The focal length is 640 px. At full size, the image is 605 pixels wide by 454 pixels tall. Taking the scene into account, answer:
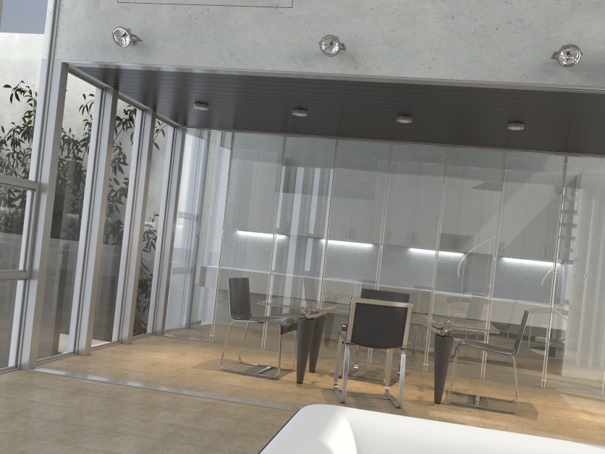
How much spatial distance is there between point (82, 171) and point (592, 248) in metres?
5.58

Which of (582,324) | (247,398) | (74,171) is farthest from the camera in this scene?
(582,324)

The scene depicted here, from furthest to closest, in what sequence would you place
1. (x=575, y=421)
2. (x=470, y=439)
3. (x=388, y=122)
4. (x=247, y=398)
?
(x=388, y=122), (x=575, y=421), (x=247, y=398), (x=470, y=439)

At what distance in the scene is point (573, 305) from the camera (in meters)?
7.24

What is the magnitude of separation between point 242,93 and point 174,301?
3.26 m

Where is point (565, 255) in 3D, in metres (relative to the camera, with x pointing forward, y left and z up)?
(7.28, -3.00, -0.32)

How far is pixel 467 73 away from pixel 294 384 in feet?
10.5

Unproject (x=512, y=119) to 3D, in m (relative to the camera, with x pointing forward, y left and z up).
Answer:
(6.01, -1.97, 1.00)

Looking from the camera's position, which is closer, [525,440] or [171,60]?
[525,440]

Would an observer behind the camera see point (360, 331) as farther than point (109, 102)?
No

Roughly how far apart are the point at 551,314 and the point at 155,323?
482cm

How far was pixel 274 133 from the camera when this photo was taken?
26.4 ft

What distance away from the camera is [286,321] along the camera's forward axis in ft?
21.5

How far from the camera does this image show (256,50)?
5.27m

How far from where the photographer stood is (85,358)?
20.6ft

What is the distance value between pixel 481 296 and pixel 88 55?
4930 millimetres

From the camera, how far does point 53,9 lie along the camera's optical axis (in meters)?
5.64

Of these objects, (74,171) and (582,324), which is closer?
(74,171)

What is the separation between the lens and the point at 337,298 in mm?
7784

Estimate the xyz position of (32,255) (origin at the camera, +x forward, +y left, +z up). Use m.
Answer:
(5.58, 2.34, -0.25)

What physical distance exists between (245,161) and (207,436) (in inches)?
177

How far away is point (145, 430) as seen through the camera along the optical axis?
4.17 metres

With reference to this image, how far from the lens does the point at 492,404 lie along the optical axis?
608cm
